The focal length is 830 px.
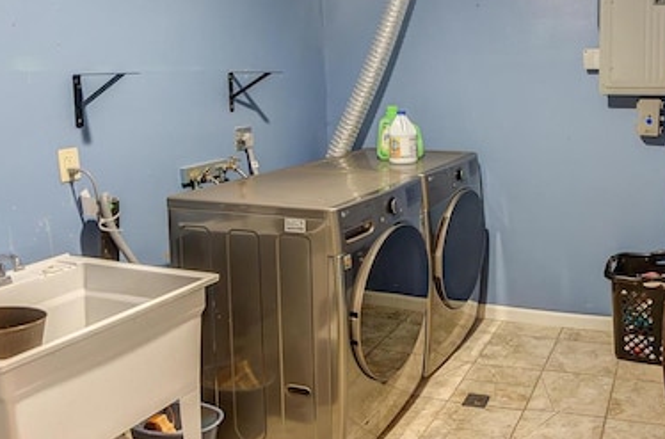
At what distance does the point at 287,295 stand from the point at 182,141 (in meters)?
0.87

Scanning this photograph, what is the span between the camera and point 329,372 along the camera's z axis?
2.54 meters

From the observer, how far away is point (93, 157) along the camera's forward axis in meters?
2.66

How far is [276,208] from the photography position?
2.52 metres

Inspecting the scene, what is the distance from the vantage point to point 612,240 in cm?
395

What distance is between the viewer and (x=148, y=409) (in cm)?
205

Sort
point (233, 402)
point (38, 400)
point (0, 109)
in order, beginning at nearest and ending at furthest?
point (38, 400) < point (0, 109) < point (233, 402)

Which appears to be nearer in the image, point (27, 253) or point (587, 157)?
point (27, 253)

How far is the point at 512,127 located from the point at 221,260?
193 centimetres

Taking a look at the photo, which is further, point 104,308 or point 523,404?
point 523,404

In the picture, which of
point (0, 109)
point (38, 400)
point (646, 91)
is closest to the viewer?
point (38, 400)

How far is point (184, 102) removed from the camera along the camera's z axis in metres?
3.10

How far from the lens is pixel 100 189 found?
2654mm

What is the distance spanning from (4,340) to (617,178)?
116 inches

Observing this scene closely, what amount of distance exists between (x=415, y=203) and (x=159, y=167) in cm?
94

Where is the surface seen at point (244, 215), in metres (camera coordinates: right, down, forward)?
(-0.28, -0.01, 2.58)

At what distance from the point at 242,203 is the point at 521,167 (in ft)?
6.21

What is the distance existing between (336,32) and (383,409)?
6.90ft

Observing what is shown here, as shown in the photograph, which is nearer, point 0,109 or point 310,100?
point 0,109

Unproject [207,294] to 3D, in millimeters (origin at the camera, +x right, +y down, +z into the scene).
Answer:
(-411, 245, 2690)

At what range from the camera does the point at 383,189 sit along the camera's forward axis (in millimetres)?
2799

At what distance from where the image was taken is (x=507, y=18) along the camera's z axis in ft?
12.9

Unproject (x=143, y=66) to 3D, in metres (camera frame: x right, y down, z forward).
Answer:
(-0.66, -0.53, 2.88)
